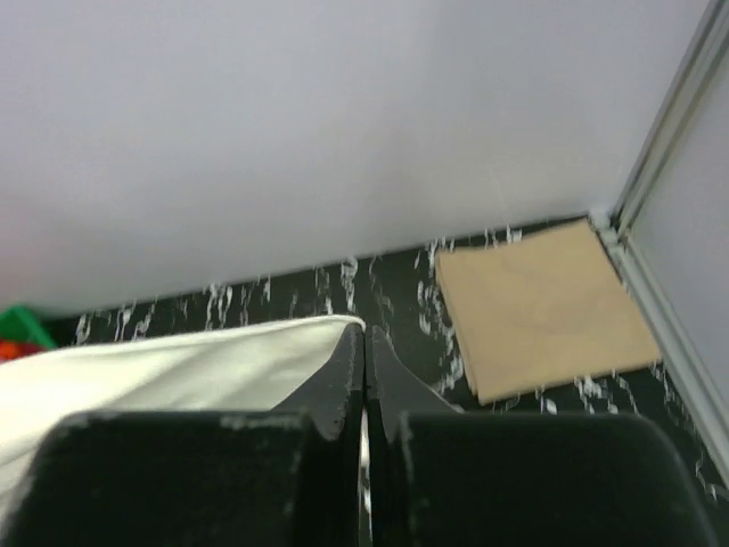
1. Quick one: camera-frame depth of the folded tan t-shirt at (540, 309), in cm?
Depth: 58.0 cm.
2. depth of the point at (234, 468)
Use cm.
Maybe 3.2 cm.
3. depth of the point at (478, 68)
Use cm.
Depth: 45.2 cm.
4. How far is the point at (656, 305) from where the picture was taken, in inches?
Somewhere near 23.6 in.
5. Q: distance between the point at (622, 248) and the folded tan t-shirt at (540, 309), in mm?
About 191 mm.
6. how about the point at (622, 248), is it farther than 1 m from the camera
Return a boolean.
false
